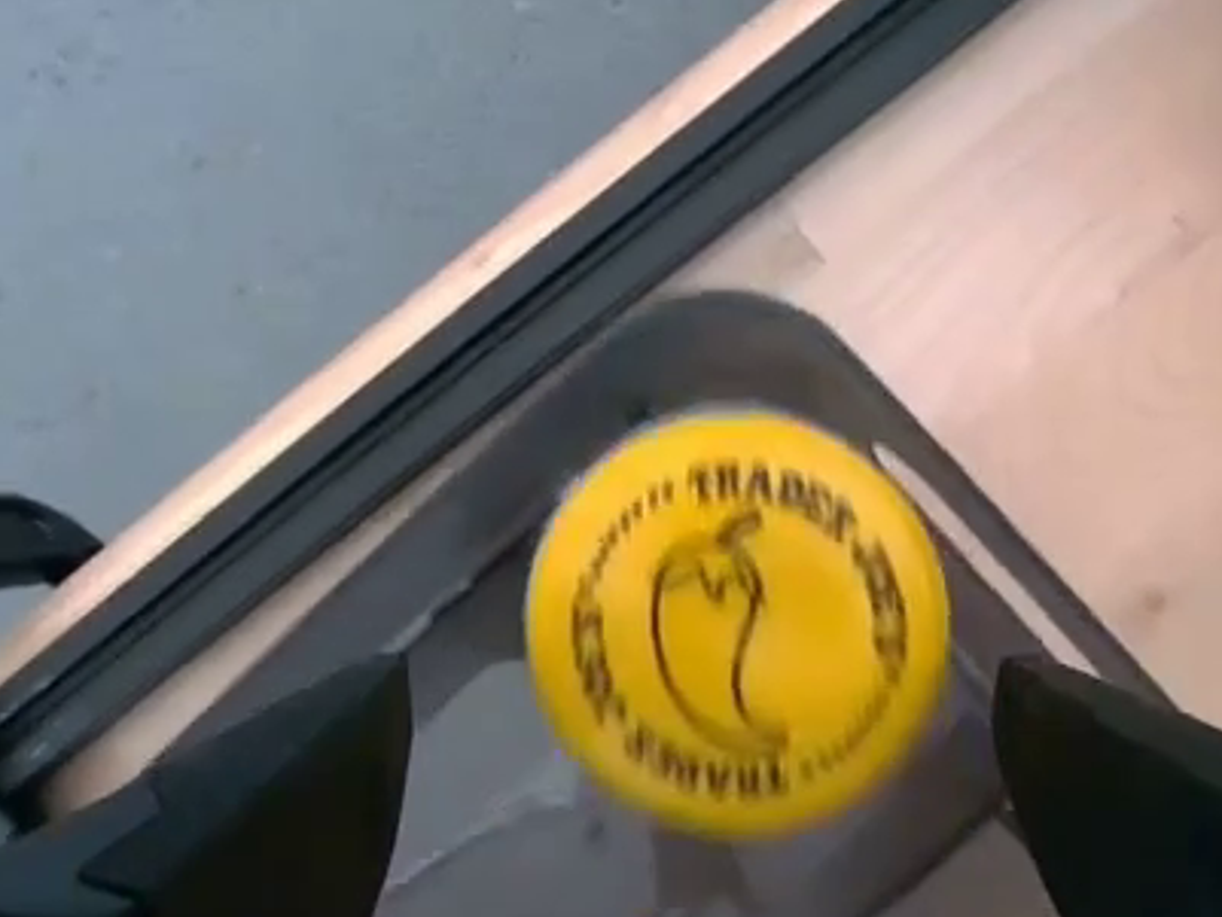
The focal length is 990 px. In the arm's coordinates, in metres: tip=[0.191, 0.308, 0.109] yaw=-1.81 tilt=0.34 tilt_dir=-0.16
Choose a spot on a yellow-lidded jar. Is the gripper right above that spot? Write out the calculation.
Yellow-lidded jar: at (738, 619)
Where the gripper would land: (702, 712)
Offset right in the image ≈ 0.004 m
Offset up in the image ≈ 0.010 m
Image right, in the arm's axes = (cos(yaw), sin(yaw)) = (cos(-1.81), sin(-1.81)) = (-0.237, -0.972)
Image up, in the arm's axes = (-sin(yaw), cos(yaw)) = (0.972, -0.237)
Move = offset right · image right + offset up · image up = 0.004 · (-0.237, -0.972) + 0.010 · (0.972, -0.237) = (0.009, -0.006) m
Target = tip + move = (0.191, 0.308) + (0.009, -0.006) = (0.200, 0.302) m
Length of the move = √(0.009² + (-0.006)²) = 0.011 m
Lined up (within 0.02 m)? 0.011 < 0.02, so yes
